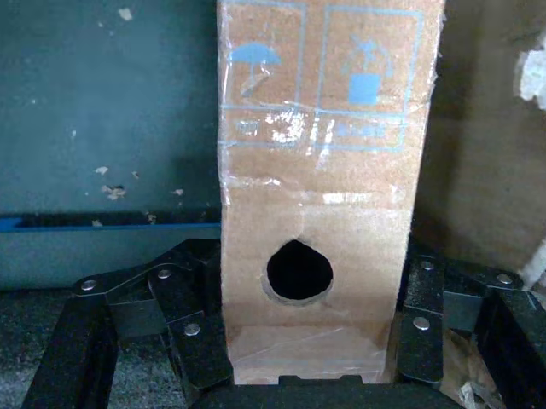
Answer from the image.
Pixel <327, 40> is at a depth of 8.8 centimeters.
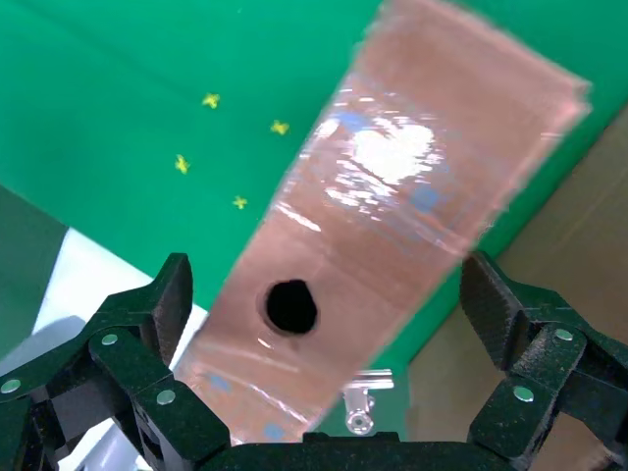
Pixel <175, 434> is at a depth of 7.3 centimeters.
